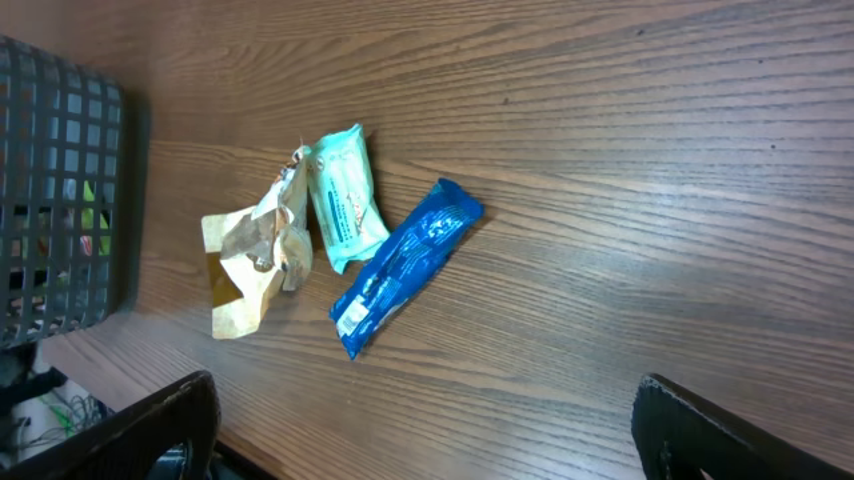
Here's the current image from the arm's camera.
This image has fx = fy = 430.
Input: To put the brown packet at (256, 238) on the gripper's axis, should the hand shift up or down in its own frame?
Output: down
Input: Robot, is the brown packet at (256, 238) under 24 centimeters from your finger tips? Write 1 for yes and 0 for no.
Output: 0
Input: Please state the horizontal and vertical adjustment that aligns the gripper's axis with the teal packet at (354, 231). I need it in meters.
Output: 0.066 meters left and 0.090 meters down
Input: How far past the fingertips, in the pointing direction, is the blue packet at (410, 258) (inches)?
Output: approximately 9.6 inches
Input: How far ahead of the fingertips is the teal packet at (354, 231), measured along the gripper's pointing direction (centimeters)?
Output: approximately 29.6 centimeters
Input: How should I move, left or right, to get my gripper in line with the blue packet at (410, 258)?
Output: left
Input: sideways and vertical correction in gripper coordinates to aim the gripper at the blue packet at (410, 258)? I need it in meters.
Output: 0.012 meters left and 0.091 meters down
